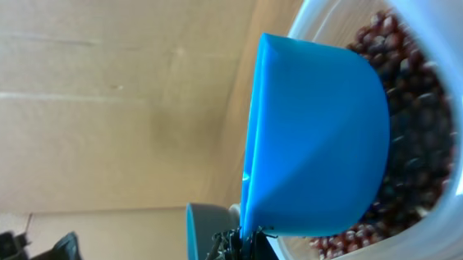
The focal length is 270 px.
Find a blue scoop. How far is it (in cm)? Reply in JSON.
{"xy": [318, 134], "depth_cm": 8.7}
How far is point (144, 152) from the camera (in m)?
0.738
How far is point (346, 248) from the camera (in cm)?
12.8
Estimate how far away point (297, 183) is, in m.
0.088
